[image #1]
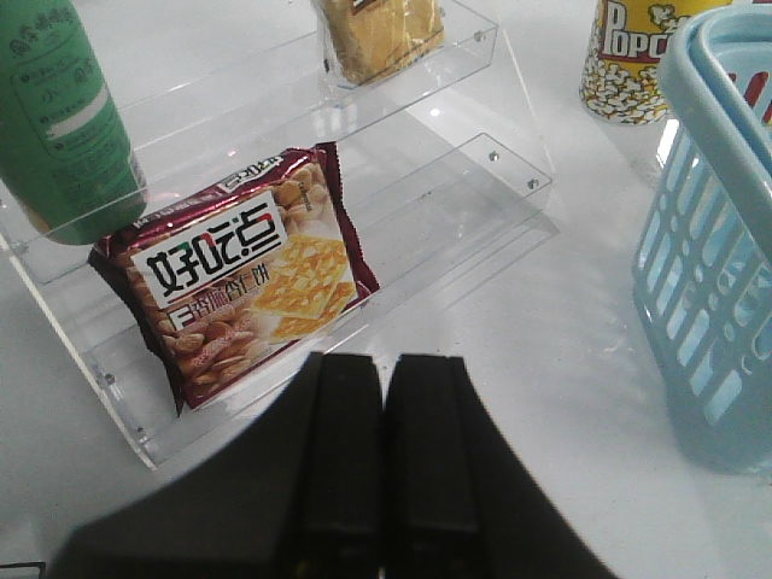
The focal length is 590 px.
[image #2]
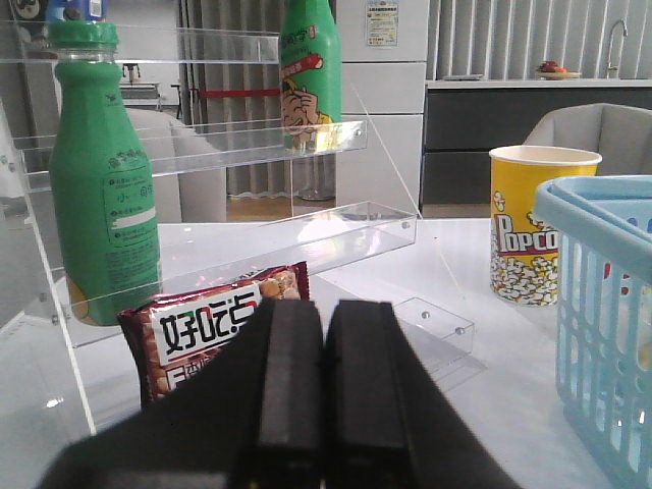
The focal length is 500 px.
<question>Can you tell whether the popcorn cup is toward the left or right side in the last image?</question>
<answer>right</answer>
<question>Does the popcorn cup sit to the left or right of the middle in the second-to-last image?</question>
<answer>right</answer>
